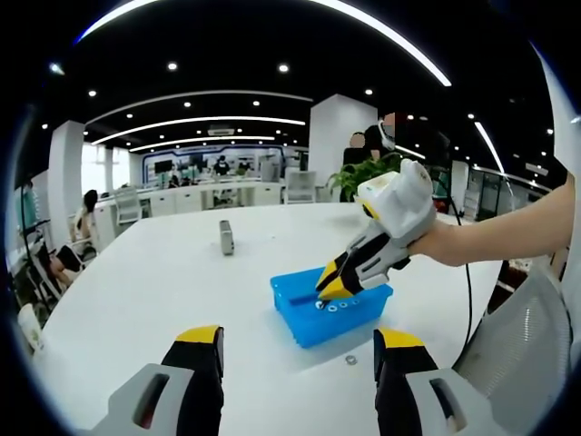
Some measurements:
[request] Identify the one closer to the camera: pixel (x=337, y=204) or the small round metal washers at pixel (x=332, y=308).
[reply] the small round metal washers at pixel (x=332, y=308)
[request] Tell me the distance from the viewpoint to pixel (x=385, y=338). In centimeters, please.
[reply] approx. 9.3 centimeters
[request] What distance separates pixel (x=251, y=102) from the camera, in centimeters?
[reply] approx. 347.6 centimeters
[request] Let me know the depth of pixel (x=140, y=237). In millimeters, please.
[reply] approx. 567 millimeters
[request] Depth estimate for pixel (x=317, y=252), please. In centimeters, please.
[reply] approx. 53.8 centimeters
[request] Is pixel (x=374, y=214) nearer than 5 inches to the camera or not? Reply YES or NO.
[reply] NO
